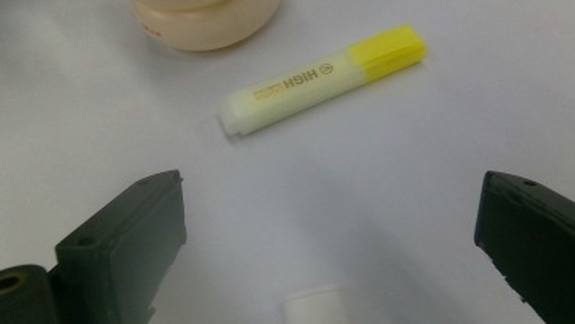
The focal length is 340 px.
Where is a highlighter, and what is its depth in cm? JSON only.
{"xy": [323, 81], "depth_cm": 18.3}
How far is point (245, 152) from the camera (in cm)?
18.2
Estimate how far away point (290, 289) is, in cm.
14.8
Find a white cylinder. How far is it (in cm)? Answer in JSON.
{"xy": [316, 320], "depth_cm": 14.1}
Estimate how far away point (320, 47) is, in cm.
21.1
